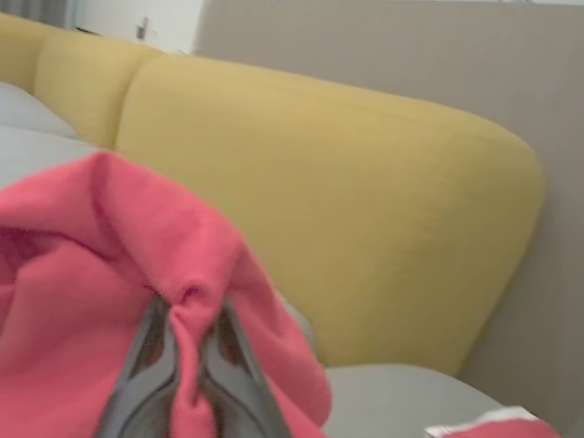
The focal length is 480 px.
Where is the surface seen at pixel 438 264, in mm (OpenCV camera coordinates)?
(200, 66, 721)

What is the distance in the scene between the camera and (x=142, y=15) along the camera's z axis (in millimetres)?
2101

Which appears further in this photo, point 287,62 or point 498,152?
point 287,62

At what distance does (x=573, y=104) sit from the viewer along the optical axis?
0.86 metres

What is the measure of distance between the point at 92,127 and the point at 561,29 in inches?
50.37

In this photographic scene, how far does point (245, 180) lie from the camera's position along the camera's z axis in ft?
3.12

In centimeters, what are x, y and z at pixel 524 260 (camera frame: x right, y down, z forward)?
(38.0, 7.3, 88.2)

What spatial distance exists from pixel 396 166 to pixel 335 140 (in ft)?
0.42

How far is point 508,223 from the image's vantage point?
2.576 feet

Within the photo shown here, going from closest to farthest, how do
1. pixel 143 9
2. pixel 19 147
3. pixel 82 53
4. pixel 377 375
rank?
pixel 377 375 → pixel 19 147 → pixel 82 53 → pixel 143 9

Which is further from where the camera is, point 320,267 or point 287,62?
point 287,62

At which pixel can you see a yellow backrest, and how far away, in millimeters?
(333, 187), 793 millimeters

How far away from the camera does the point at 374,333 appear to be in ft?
2.40

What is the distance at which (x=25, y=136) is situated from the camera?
1.14 metres

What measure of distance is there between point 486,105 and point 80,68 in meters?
1.42

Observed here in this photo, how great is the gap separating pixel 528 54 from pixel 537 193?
26.3 centimetres

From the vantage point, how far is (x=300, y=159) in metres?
0.85

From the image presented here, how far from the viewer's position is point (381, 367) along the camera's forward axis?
62.9cm
